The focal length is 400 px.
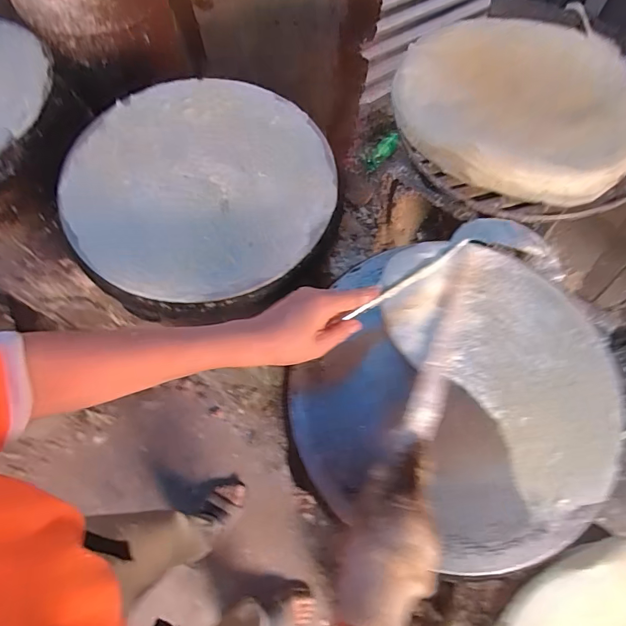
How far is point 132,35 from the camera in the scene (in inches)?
34.47

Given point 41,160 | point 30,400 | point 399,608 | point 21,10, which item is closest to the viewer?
point 399,608

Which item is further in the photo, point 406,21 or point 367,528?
point 406,21

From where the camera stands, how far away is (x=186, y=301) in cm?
52.7

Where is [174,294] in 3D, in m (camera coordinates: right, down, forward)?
(-0.170, -0.019, 0.525)

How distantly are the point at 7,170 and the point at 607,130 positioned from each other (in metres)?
0.853

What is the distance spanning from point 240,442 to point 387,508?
99.8 centimetres

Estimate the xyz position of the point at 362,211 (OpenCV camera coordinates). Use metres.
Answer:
(0.194, -0.369, 1.525)

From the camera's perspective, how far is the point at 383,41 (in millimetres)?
1471

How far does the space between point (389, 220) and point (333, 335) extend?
19.53 inches

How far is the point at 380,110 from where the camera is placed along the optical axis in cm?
169.1

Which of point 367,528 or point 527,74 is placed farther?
point 527,74

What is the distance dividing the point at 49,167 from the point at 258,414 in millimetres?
837

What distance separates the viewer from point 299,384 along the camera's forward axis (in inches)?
17.98

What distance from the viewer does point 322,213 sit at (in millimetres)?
571

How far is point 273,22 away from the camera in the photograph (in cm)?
114.0

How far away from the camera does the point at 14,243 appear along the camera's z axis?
0.736 m

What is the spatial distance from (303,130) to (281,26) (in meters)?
0.708

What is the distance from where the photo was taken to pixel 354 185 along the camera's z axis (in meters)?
1.562

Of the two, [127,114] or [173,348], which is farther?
[127,114]

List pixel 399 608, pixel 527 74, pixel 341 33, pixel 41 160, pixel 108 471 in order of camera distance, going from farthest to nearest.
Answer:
pixel 108 471
pixel 341 33
pixel 41 160
pixel 527 74
pixel 399 608

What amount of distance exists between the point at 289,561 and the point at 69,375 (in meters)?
1.030

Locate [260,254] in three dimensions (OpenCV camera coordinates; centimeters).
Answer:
(-6.5, -7.2, 54.1)
